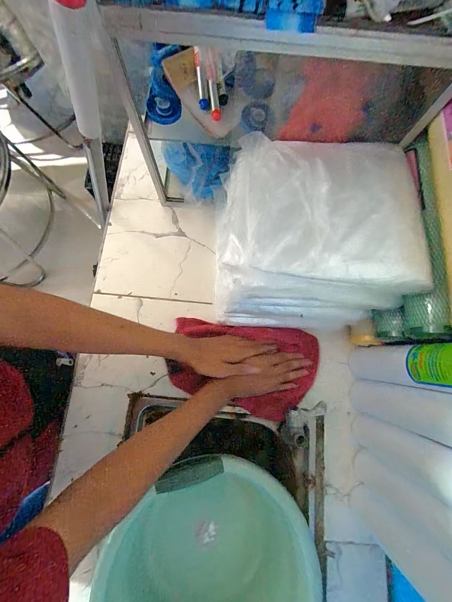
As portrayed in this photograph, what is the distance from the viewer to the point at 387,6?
0.244 meters

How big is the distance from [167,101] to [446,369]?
540 millimetres

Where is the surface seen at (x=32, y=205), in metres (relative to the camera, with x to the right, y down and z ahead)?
(-1.134, -0.560, 1.419)

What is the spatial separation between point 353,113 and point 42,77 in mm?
1476

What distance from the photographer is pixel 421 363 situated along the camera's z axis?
0.317 m

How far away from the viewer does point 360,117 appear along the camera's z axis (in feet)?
1.052

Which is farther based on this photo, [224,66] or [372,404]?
[372,404]

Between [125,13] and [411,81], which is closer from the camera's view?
[125,13]

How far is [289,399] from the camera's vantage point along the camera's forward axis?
0.455m

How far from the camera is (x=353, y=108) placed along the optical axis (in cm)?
31.1

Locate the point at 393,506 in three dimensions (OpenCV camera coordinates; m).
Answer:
(0.258, 0.317, 0.372)

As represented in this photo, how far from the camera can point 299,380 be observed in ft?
1.528

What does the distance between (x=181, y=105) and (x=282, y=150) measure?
19.1 cm

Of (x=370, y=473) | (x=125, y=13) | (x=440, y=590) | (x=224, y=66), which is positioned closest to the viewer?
(x=125, y=13)

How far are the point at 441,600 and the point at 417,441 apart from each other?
155mm

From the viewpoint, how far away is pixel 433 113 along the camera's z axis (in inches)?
12.19

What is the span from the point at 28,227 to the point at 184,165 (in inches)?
59.43

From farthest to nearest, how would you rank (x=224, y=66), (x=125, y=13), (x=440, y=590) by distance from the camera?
(x=224, y=66)
(x=440, y=590)
(x=125, y=13)

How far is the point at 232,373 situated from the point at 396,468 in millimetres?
289

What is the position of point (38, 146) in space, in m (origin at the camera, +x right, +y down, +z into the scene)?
(-1.118, -0.923, 1.442)

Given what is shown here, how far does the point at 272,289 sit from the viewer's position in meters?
0.326

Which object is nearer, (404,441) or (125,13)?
(125,13)

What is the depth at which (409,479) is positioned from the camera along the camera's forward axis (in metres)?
0.344
